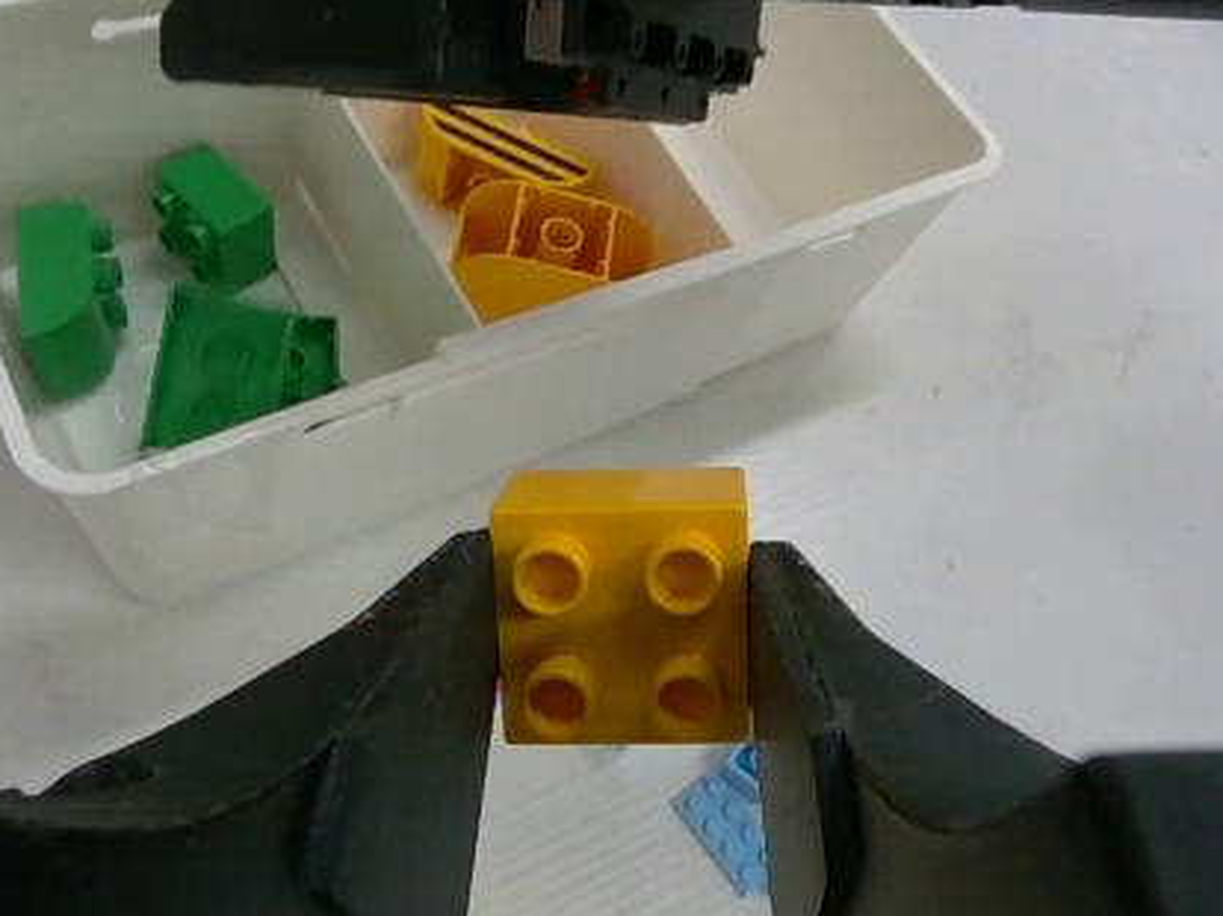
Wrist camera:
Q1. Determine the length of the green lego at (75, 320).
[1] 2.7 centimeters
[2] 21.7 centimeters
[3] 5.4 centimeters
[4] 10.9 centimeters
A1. [3]

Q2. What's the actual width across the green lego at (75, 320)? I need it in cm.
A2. 2.8 centimeters.

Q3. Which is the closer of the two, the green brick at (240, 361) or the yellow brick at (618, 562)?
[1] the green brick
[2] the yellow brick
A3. [2]

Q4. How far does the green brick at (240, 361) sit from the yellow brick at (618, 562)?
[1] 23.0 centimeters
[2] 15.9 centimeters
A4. [1]

